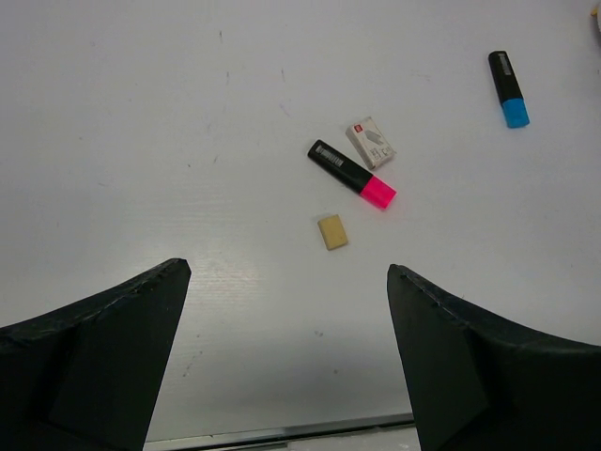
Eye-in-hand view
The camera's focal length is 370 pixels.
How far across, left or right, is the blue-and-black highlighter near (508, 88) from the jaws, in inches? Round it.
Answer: Approximately 10 inches right.
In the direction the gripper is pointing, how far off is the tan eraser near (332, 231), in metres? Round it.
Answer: About 0.16 metres along the axis.
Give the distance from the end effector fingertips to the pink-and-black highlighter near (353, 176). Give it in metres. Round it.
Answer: Distance is 0.27 metres.
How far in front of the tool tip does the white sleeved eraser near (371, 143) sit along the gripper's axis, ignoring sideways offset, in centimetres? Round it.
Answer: About 25 centimetres.
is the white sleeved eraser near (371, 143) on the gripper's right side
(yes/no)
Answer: Yes.
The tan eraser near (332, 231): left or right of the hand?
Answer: It's right for the tan eraser near (332, 231).
